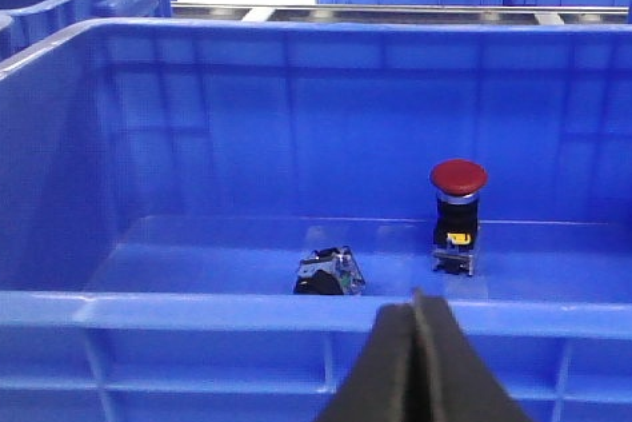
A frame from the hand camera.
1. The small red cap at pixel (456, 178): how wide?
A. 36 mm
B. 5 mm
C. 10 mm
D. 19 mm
A
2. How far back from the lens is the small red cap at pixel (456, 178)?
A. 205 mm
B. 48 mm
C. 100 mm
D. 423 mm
D
